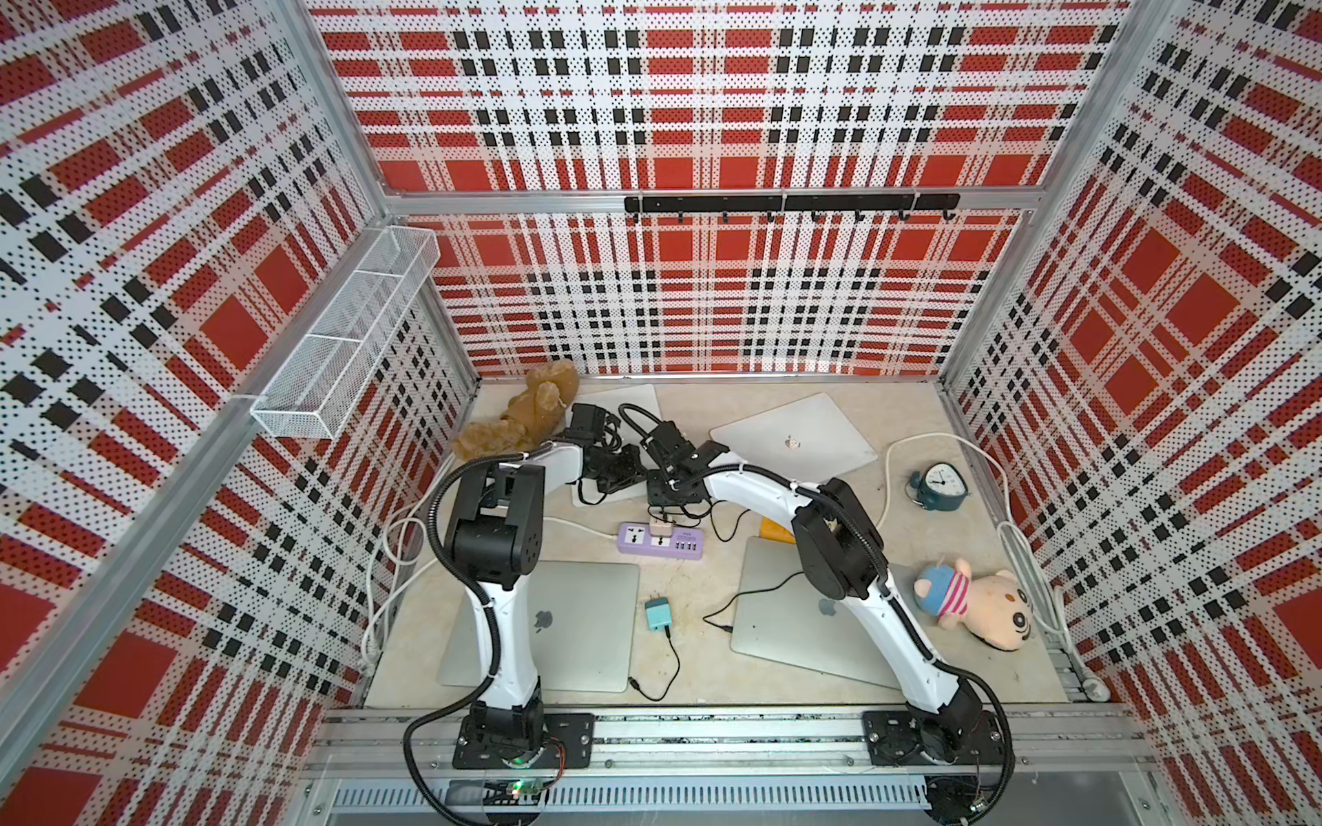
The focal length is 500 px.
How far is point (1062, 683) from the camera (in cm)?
80.9
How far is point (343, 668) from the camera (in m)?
0.82
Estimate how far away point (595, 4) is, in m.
0.71
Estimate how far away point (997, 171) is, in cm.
88.6
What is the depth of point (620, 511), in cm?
100.1
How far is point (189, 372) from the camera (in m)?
0.58
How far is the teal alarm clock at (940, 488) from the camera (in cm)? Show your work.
Edge pixels: (918, 500), (961, 475)
Actual size ≈ 10.0 cm
Size in pixels = √((961 − 918)² + (500 − 475)²) = 50 px
Depth = focal length × actual size / size in pixels = 500 × 10.0 / 50 = 100.0 cm
